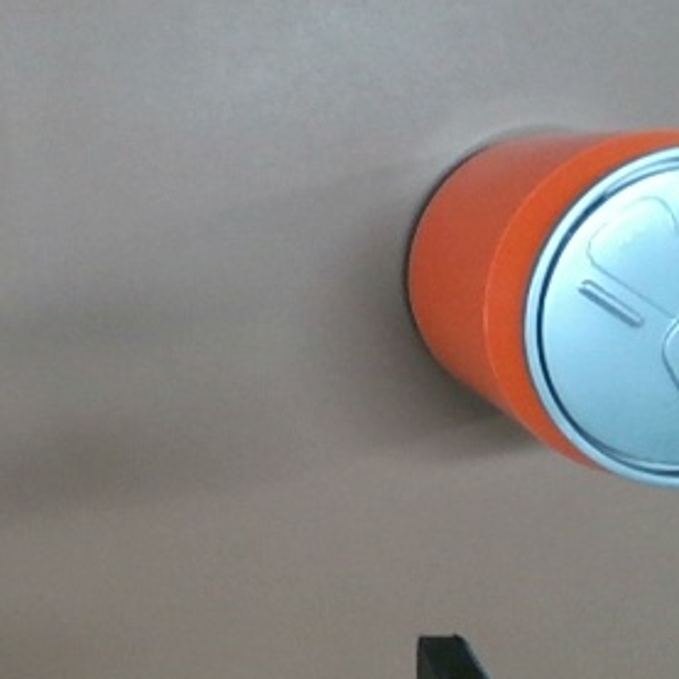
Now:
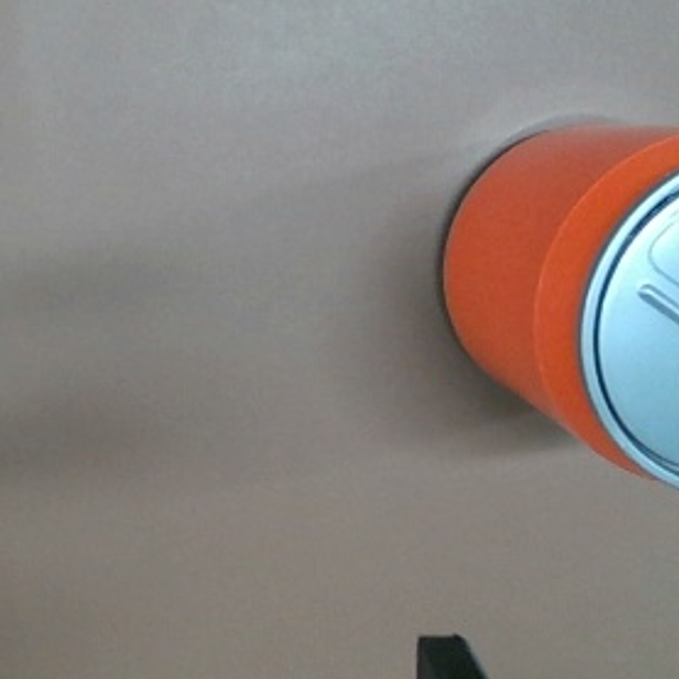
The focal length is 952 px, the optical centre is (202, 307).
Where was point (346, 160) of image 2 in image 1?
[312, 173]
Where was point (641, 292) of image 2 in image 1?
[581, 288]
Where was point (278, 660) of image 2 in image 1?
[259, 664]
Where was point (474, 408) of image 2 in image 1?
[444, 411]
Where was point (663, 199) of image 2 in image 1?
[598, 198]
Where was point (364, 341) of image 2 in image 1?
[334, 348]
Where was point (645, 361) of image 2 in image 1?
[589, 355]
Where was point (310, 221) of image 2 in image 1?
[278, 233]
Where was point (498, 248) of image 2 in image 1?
[454, 252]
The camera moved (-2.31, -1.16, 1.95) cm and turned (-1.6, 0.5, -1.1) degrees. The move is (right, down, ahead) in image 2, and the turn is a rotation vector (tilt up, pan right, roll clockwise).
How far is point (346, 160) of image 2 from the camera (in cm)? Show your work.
Match in image 1: (312, 173)
Lens distortion: small
Without the rotation = (312, 173) rotated by (1.6, -0.5, 1.1) degrees = (307, 148)
Shift in x = 307 - 346 = -39 px
Pixels from centre = 307 - 202 = 105 px
Depth = (focal length × move right - pixels from centre × move ahead) / shift = (952 × (-2.31) - 105 × 1.95) / (-39) = (-2199.12 - 204.75) / (-39) = -2403.87 / (-39) = 61.6 cm
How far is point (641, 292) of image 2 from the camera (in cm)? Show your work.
Match in image 1: (581, 288)
Lens distortion: small
Without the rotation = (581, 288) rotated by (1.6, -0.5, 1.1) degrees = (572, 269)
Shift in x = 572 - 641 = -69 px
Pixels from centre = 572 - 202 = 370 px
Depth = (focal length × move right - pixels from centre × move ahead) / shift = (952 × (-2.31) - 370 × 1.95) / (-69) = (-2199.12 - 721.5) / (-69) = -2920.62 / (-69) = 42.3 cm
